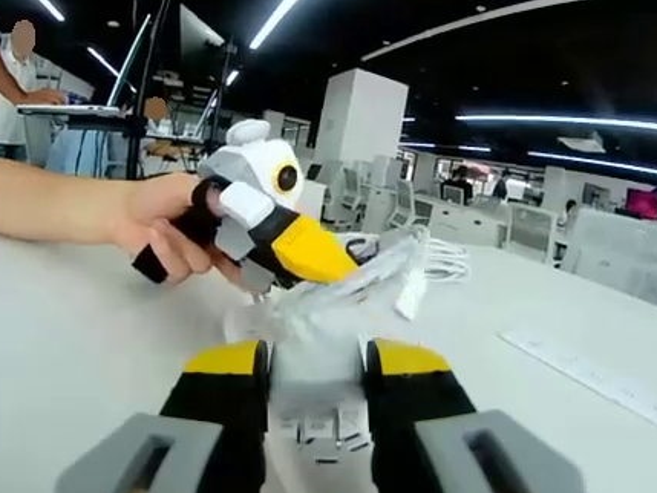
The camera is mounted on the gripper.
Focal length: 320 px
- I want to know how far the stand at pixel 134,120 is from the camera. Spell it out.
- Seven hundred fifty-six millimetres
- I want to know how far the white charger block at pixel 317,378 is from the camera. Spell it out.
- One hundred six millimetres
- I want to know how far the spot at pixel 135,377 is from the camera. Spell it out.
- One hundred fifty-three millimetres
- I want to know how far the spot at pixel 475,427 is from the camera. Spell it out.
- Sixty millimetres
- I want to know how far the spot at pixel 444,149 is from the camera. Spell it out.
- Five thousand two hundred forty-eight millimetres
